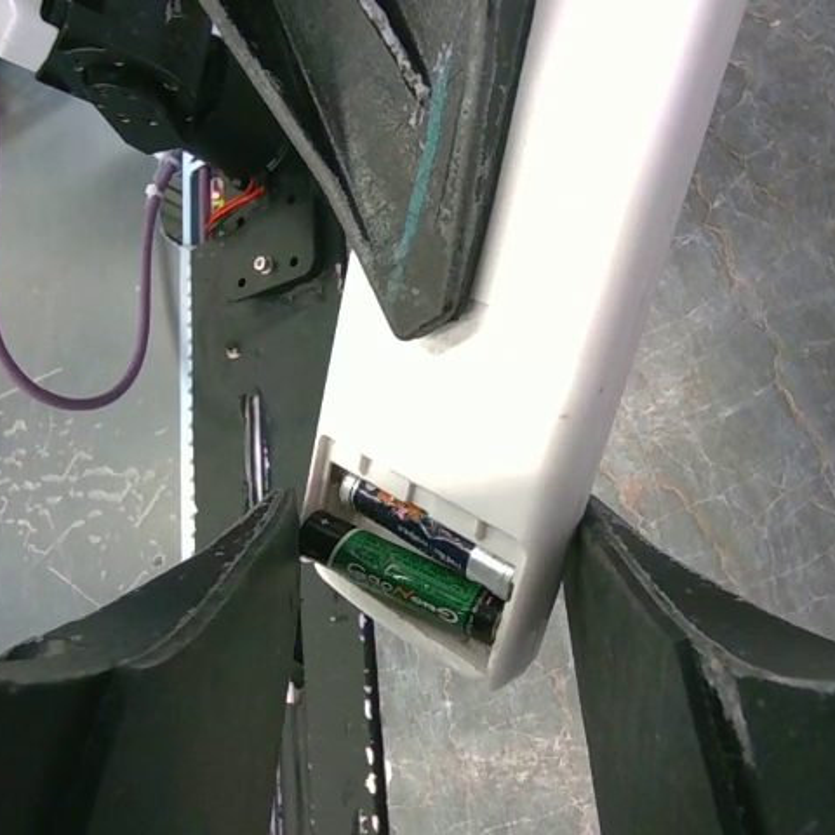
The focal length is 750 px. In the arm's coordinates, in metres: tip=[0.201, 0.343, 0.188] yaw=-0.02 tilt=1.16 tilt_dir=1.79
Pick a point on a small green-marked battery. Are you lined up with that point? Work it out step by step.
Small green-marked battery: at (367, 557)
Going straight down, the gripper lands at: (435, 504)
Offset right in the image ~ -0.007 m
Offset up in the image ~ -0.011 m
Image right, in the arm's axes = (cos(yaw), sin(yaw)) = (cos(-0.02), sin(-0.02)) = (1.000, -0.020)
Image up, in the arm's axes = (-sin(yaw), cos(yaw)) = (0.020, 1.000)
Move = offset right * image right + offset up * image up = -0.007 * (1.000, -0.020) + (-0.011) * (0.020, 1.000) = (-0.007, -0.011) m
New position = tip + move = (0.201, 0.343) + (-0.007, -0.011) = (0.194, 0.332) m
Length of the move = sqrt((-0.007)**2 + (-0.011)**2) = 0.013 m
Lined up (within 0.02 m)? 0.013 < 0.02, so yes
